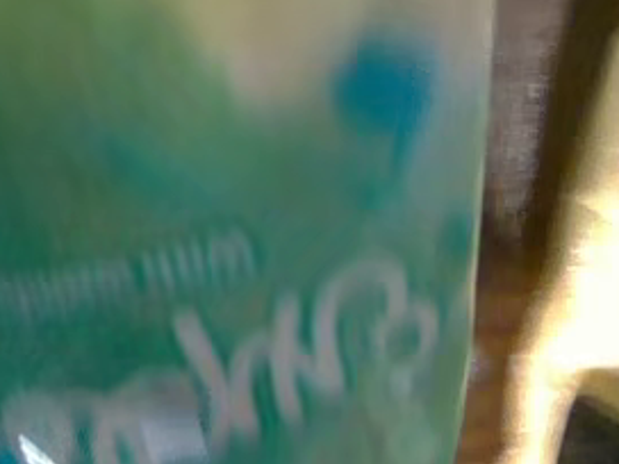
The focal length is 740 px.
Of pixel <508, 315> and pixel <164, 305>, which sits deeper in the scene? pixel <508, 315>
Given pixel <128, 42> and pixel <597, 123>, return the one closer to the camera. pixel <128, 42>
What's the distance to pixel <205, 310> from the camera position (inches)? 3.3 inches
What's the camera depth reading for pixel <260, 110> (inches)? 2.9 inches
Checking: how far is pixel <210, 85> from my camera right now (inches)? 2.8 inches
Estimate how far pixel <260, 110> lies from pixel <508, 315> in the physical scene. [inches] 1.9 inches
